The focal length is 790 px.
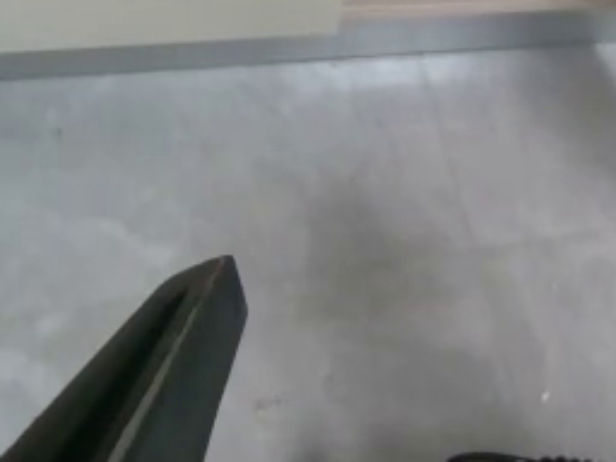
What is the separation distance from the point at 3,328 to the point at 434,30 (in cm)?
55.1

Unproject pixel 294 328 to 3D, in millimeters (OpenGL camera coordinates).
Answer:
(-12, -104, -852)

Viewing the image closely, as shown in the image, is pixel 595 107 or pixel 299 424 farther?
pixel 595 107

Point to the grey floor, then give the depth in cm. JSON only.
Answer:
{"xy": [434, 229], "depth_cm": 91.4}

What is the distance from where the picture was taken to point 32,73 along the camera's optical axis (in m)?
0.93

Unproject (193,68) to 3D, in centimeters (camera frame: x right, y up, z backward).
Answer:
(-12.3, 18.2, -96.4)

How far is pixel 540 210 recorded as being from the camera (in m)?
0.94

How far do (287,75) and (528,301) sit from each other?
0.39m

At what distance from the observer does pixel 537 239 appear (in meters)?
0.92

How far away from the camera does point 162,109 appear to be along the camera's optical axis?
943 mm

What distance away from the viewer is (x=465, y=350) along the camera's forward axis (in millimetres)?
851

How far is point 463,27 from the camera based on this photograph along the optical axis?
92.2 cm

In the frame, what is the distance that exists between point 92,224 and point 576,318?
536mm

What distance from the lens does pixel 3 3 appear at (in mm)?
774

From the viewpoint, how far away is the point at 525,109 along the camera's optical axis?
0.99 m

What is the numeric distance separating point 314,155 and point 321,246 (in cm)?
11.4

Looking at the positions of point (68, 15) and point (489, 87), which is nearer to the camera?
point (68, 15)
